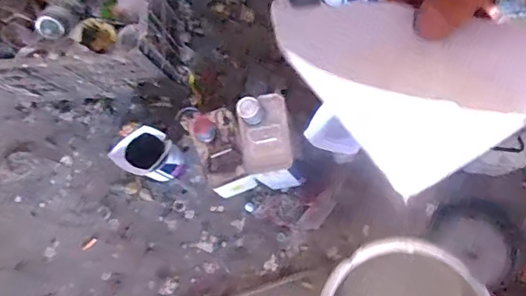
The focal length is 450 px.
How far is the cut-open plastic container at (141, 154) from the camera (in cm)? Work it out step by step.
Edges: (130, 132), (176, 178)
Actual size ≈ 16.5 cm
Apparent size = sqrt((176 - 130)^2 + (178 - 132)^2) = 65 px
Distance from the camera = focal length * actual size / apparent size = 450 * 16.5 / 65 = 114.2 cm
